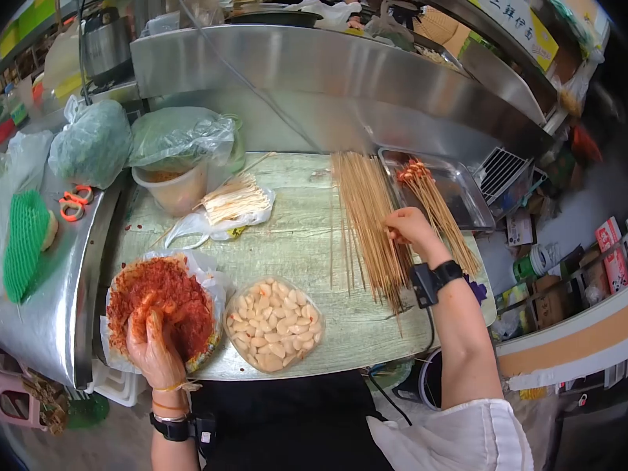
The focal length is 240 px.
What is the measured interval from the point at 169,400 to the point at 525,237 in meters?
2.826

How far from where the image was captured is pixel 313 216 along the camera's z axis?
0.548 metres

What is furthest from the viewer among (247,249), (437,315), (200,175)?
(247,249)

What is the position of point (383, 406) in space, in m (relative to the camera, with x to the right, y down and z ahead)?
(0.283, 0.686, 0.763)

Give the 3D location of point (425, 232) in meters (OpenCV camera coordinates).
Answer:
(0.194, -0.006, 0.391)

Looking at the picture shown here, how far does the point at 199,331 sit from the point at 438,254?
1.384ft

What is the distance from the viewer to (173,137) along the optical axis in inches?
13.18

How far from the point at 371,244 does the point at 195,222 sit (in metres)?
0.385

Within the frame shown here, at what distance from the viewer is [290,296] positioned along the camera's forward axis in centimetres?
37.3

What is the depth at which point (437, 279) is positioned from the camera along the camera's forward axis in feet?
1.135

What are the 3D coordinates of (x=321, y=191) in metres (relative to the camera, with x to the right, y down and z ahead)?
(0.020, -0.110, 0.596)

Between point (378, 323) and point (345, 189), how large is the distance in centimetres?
33.1

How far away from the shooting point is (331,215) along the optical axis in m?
0.558

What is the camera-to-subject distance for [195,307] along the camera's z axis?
0.365 m

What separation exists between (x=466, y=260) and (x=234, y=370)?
53.4cm

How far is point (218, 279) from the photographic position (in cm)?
36.1

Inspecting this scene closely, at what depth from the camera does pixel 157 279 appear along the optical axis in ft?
1.151

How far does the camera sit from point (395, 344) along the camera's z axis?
437 mm

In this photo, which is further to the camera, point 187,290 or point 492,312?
point 492,312

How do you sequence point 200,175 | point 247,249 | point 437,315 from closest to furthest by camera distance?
point 437,315 < point 200,175 < point 247,249

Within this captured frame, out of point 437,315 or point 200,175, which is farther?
point 200,175

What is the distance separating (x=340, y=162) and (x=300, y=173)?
0.407 feet
